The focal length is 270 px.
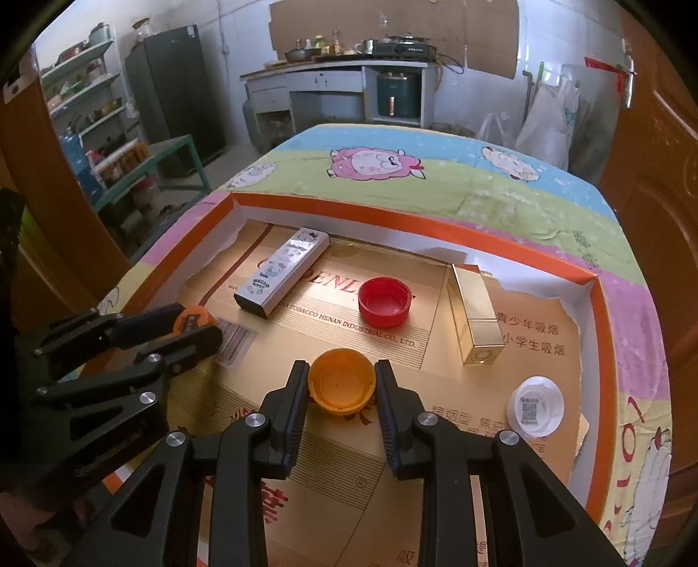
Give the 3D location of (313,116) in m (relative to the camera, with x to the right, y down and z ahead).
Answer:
(-0.218, -1.273, 1.564)

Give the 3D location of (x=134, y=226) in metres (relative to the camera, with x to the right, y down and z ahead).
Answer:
(-1.471, -0.509, 1.413)

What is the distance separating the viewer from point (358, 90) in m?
1.163

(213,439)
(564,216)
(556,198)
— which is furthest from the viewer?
(556,198)

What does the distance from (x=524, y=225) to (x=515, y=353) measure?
0.484ft

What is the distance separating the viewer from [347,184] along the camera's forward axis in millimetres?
265

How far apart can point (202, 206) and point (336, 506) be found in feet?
1.019

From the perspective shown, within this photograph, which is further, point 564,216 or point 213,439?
point 564,216

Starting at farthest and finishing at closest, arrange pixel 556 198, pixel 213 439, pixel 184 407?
1. pixel 556 198
2. pixel 184 407
3. pixel 213 439

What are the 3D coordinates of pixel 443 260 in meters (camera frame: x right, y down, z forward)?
(0.068, -0.026, 0.176)

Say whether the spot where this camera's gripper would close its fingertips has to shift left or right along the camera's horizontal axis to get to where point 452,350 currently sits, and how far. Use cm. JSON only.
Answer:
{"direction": "right", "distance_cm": 5.7}

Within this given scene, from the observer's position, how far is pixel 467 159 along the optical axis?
295 millimetres

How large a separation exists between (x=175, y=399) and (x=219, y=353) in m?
0.043

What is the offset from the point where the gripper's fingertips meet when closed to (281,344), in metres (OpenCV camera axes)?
(-0.037, -0.011, 0.019)

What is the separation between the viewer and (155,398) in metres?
0.077

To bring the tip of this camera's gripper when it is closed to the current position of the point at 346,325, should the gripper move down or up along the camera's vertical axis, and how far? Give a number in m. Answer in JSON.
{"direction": "up", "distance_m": 0.021}

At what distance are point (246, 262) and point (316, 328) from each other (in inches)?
3.46

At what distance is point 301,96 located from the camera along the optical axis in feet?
4.519

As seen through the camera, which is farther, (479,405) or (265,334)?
(265,334)

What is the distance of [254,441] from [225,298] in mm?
127

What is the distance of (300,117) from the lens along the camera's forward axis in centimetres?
148.7

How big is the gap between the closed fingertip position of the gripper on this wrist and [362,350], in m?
0.018

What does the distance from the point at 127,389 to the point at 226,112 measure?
2912 mm

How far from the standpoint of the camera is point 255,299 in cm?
15.3

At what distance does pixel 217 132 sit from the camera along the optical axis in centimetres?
209.4

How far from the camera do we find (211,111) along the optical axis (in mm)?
1908

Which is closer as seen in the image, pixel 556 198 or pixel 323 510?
pixel 323 510
